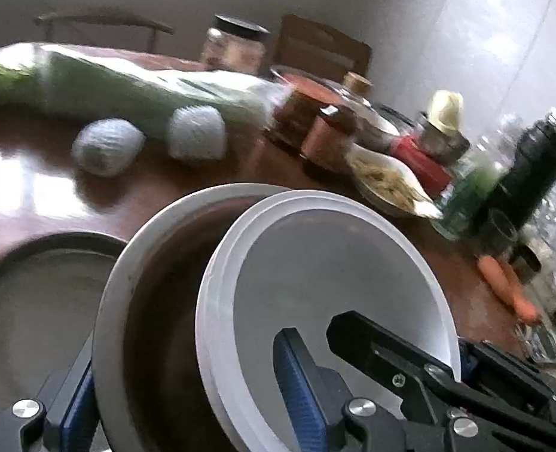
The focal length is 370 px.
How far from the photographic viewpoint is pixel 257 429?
0.084 meters

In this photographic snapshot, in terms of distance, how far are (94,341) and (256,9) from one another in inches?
58.74

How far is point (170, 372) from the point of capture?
0.110 metres

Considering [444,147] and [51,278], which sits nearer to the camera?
[51,278]

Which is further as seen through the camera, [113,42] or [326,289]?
[113,42]

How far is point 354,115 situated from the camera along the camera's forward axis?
47.1cm

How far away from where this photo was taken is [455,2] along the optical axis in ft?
3.280

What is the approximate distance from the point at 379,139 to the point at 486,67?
669 millimetres

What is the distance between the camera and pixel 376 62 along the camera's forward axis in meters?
1.353

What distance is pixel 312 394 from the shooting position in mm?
87

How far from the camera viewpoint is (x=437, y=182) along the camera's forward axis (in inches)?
23.70

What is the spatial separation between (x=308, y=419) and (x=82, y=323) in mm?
159

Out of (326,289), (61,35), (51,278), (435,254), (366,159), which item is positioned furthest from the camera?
(61,35)

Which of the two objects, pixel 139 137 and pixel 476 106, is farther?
pixel 476 106

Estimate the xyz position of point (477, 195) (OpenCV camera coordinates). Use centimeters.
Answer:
(31.8, -4.9, 51.8)

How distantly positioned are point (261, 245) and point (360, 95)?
38.5 cm

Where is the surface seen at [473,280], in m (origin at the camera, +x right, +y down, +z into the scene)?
(0.307, 0.077, 0.508)

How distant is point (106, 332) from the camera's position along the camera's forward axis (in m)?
0.092

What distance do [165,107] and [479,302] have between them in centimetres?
49.1

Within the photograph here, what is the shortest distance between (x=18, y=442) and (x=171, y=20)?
1.427 metres

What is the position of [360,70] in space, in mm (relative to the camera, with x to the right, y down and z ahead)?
(363, -634, 1401)

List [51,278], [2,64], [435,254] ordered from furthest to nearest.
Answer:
1. [435,254]
2. [2,64]
3. [51,278]

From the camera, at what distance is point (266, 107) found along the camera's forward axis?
0.457 m
